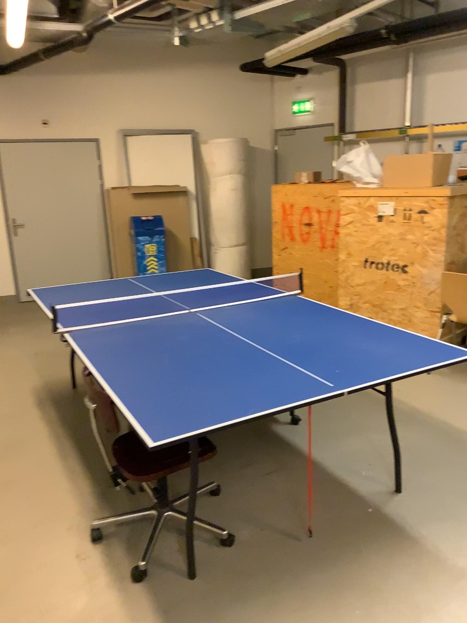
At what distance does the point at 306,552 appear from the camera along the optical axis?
84.4 inches

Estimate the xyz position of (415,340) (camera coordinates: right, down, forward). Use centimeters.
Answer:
(89, 17, 250)

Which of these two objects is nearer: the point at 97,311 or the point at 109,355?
the point at 109,355

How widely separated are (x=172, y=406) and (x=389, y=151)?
3382 millimetres

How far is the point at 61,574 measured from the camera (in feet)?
6.84

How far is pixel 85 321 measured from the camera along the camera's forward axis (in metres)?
2.79

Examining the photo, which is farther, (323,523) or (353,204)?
(353,204)

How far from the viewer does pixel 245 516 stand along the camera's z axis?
2391 millimetres

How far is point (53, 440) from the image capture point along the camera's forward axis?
3.15 metres

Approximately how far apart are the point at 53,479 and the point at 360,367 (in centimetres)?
173

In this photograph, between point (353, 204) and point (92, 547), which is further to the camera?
point (353, 204)

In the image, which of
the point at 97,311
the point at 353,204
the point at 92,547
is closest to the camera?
the point at 92,547

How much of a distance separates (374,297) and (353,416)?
157cm

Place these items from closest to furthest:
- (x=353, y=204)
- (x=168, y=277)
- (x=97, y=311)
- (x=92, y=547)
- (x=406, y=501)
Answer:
(x=92, y=547) < (x=406, y=501) < (x=97, y=311) < (x=168, y=277) < (x=353, y=204)

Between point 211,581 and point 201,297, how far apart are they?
172 centimetres

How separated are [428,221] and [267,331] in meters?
2.11

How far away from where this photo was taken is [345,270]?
15.8 feet

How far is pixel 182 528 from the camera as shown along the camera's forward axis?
7.24 ft

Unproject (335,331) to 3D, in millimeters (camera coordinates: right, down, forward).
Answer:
(529, 135, 2648)

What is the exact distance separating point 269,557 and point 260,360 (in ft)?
2.65

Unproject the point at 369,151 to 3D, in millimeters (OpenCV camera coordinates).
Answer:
(1176, -1317, 4426)

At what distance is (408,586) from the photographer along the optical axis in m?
1.97

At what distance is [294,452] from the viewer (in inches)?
116
